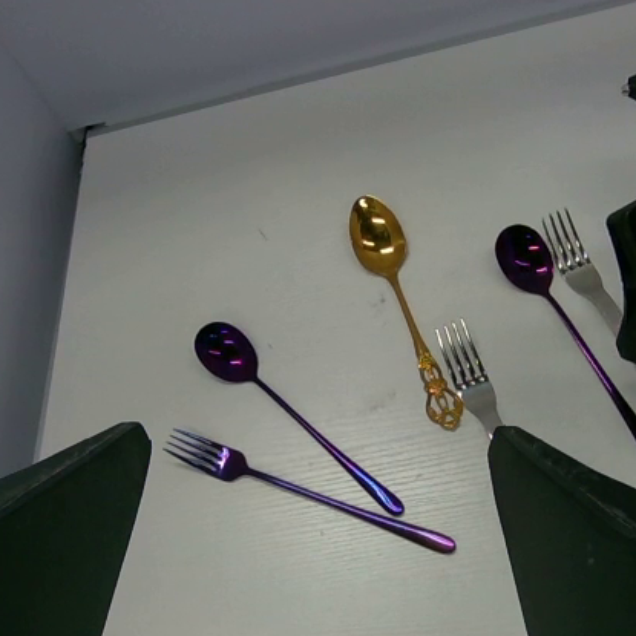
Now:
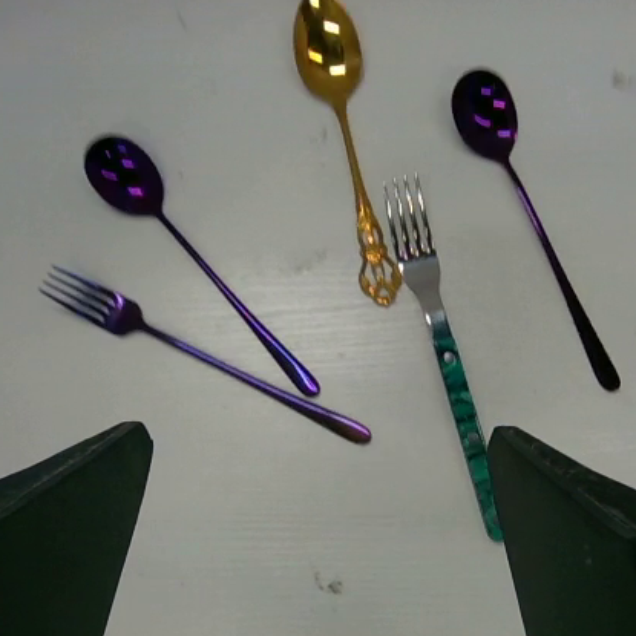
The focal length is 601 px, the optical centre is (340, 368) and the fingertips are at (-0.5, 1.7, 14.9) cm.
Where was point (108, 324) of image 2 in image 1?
[218, 472]
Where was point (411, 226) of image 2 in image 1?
[463, 359]
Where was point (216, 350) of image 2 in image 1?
[310, 483]
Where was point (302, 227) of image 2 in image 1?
[372, 374]
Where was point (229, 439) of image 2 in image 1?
[327, 561]
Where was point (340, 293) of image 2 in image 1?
[412, 423]
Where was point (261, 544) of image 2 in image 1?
out of view
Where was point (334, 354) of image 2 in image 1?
[413, 476]
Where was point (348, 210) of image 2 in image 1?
[410, 356]
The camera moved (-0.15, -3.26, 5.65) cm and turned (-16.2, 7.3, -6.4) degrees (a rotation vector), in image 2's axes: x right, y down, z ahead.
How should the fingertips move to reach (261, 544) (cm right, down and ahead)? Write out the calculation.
In image 1: out of view, so can't triangulate
Depth by eye ≈ 33.5 cm
Right of the camera = (x - centre x) · depth / focal length = (261 - 340) · 33.5 / 601 = -4.4 cm
Down from the camera = (y - centre y) · depth / focal length = (544 - 368) · 33.5 / 601 = 9.8 cm
From the fingertips = (right, down, depth) - fingertips = (-4.4, 9.8, 33.5) - (-0.5, 1.7, 14.9) = (-3.9, 8.1, 18.6) cm
Would the fingertips close on that exact spot? no
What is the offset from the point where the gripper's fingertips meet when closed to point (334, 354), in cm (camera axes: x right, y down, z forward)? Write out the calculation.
In image 1: (413, 476)
Lens distortion: small
Corrected for the turn = (413, 476) rotated by (16.2, -7.3, 6.4) degrees = (333, 308)
Shift in y = 308 - 354 = -46 px
Pixels from centre = 308 - 368 = -60 px
Depth = (focal length · move down - pixels from centre · move ahead) / shift = (601 · (-3.26) - (-60) · 5.65) / (-46) = (-1959.26 - (-339)) / (-46) = -1620.26 / (-46) = 35.2 cm
Right of the camera = (x - centre x) · depth / focal length = (334 - 340) · 35.2 / 601 = -0.4 cm
Down from the camera = (y - centre y) · depth / focal length = (354 - 368) · 35.2 / 601 = -0.8 cm
From the fingertips = (right, down, depth) - fingertips = (-0.4, -0.8, 35.2) - (-0.5, 1.7, 14.9) = (0.1, -2.5, 20.3) cm
Would the fingertips close on that exact spot? no
